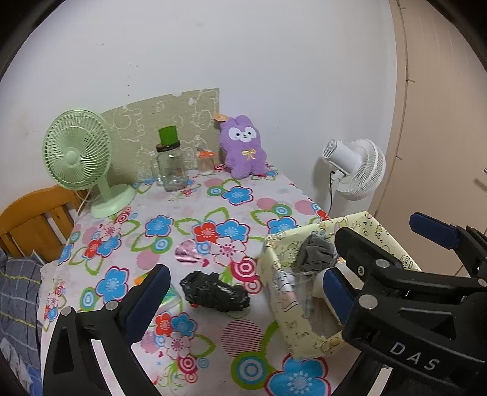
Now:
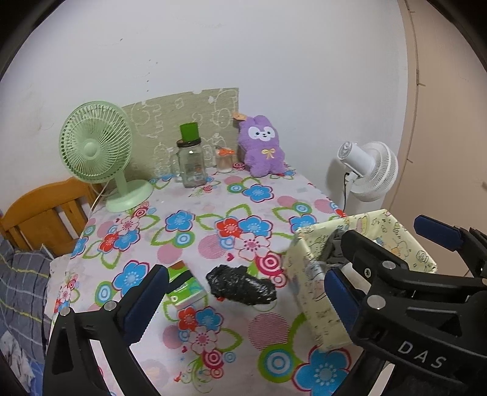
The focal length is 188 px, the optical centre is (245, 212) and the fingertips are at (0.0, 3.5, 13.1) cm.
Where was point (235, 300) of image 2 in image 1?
[208, 307]
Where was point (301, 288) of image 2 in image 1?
[272, 296]
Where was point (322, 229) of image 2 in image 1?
[294, 235]
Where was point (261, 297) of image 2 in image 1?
[234, 304]
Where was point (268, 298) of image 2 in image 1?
[241, 305]
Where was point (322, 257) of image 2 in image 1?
[297, 263]
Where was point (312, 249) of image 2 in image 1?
[284, 256]
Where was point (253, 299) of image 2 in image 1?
[225, 306]
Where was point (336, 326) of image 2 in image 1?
[303, 339]
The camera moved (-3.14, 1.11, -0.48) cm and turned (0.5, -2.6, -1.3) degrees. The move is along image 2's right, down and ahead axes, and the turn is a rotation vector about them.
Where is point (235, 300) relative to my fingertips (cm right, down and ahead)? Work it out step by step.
In image 1: (208, 307)
Lens distortion: too large to triangulate
Estimated depth ≈ 25.5 cm
Right of the camera ≈ -1.4 cm
Down from the camera ≈ 12.9 cm
Offset = (right, down, depth) − fingertips = (-1.4, 12.9, 25.5) − (0.0, 3.5, 13.1) = (-1.4, 9.4, 12.4) cm
Between the fingers? no
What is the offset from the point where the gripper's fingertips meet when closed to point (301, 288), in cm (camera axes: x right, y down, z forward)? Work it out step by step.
In image 1: (272, 296)
Lens distortion: too large to triangulate
Estimated depth ≈ 22.7 cm
Right of the camera ≈ 7.4 cm
Down from the camera ≈ 10.0 cm
Offset = (right, down, depth) − fingertips = (7.4, 10.0, 22.7) − (0.0, 3.5, 13.1) = (7.4, 6.5, 9.6) cm
Between the fingers? no
